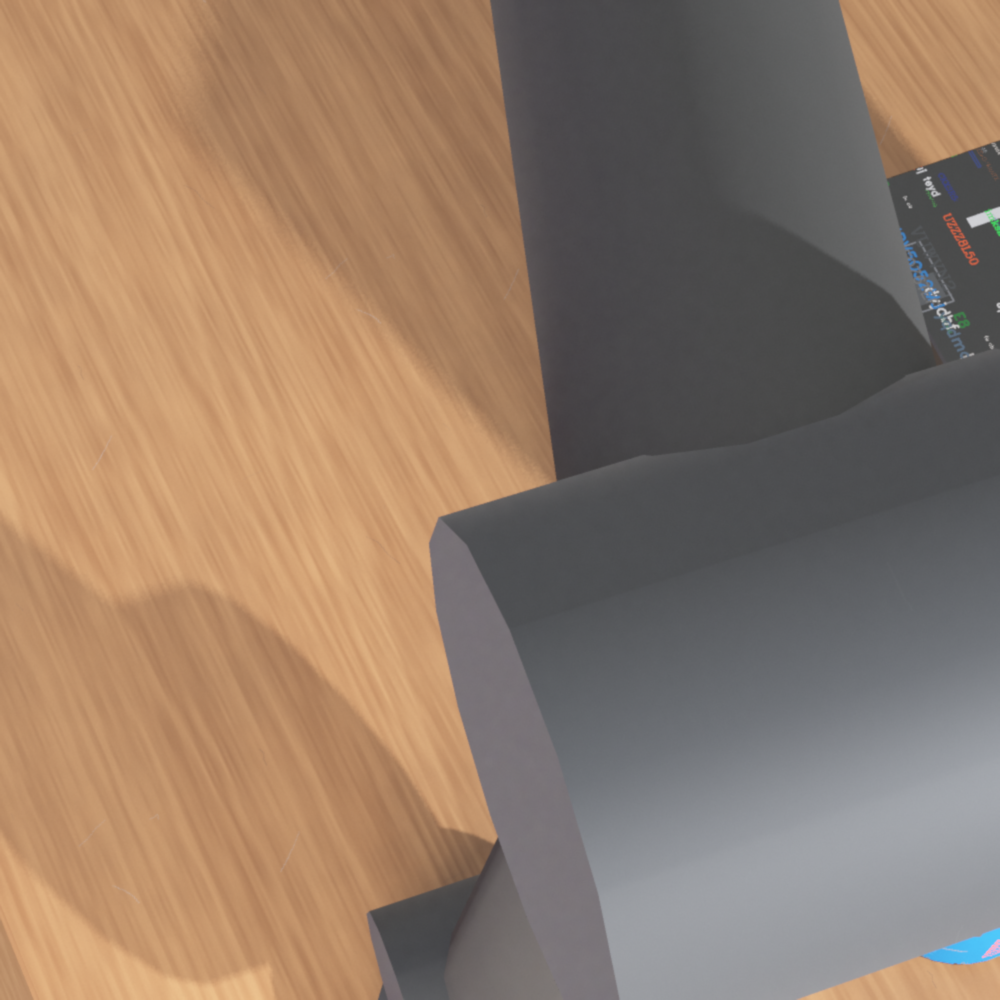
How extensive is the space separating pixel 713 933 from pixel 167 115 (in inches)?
29.35

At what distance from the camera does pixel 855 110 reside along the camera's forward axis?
361 mm

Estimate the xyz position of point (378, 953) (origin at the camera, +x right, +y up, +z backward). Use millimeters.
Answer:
(-40, -147, -719)

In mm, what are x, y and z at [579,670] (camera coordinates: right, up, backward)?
(10, -21, -278)

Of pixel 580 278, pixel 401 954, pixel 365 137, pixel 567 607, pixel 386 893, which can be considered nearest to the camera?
pixel 567 607

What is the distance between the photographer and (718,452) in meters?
0.307

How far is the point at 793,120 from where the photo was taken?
34.6 cm

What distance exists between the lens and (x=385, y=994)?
771mm

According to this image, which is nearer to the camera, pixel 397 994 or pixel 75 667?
pixel 397 994

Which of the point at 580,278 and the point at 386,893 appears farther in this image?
the point at 386,893

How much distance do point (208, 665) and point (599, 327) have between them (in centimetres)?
54.8

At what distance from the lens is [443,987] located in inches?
26.41

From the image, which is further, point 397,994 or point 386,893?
point 386,893

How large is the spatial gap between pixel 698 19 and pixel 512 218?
1.967ft

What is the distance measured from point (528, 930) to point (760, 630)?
18.5cm

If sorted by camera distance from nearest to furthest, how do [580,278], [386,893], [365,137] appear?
1. [580,278]
2. [386,893]
3. [365,137]

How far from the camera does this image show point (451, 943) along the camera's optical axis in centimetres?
66.5

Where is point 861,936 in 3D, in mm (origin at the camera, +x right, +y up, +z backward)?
(48, -58, -292)

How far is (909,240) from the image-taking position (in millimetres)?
749

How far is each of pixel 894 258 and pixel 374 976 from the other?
1.710 ft

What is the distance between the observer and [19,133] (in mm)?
964

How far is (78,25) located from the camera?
99.1cm

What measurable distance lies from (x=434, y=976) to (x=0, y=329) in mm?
380
